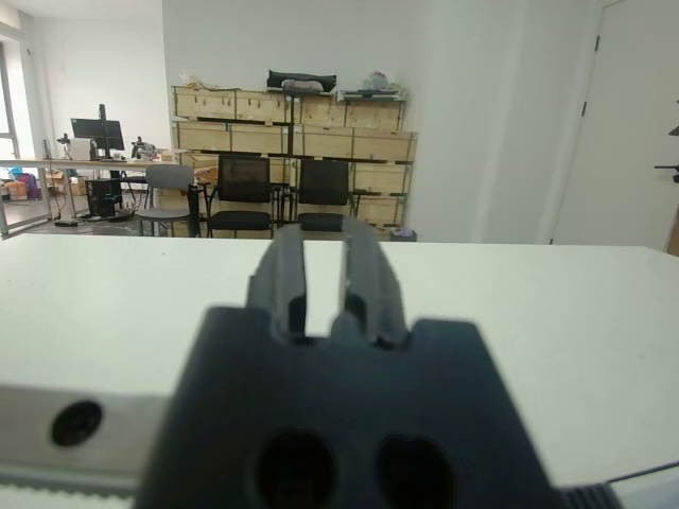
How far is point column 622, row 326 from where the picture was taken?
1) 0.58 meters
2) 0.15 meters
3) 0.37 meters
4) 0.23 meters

3) 0.37 meters

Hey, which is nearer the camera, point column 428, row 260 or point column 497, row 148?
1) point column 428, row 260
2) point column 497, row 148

1) point column 428, row 260

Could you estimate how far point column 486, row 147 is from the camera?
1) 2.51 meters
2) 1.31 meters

1) 2.51 meters

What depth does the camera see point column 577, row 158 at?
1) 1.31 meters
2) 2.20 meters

2) 2.20 meters

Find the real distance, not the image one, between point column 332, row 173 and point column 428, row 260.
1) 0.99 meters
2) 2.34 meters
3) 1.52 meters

2) 2.34 meters

